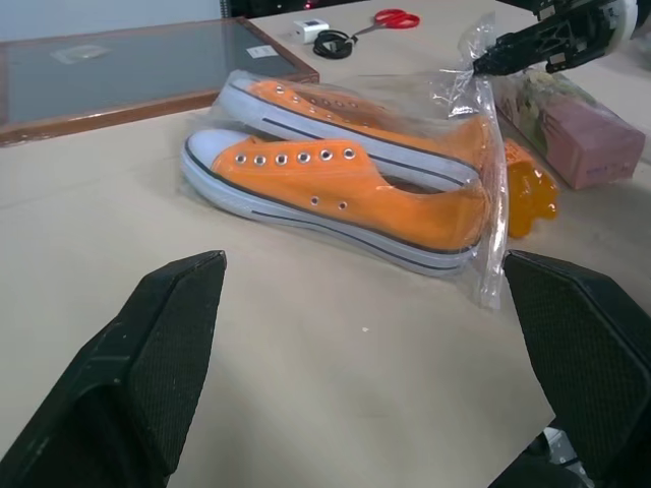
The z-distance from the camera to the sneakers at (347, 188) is 11.0 in.
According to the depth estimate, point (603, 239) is 12.8 in from the camera.
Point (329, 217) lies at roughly 11.5 in from the camera.
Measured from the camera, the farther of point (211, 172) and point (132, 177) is point (132, 177).
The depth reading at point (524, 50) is 12.9 in.
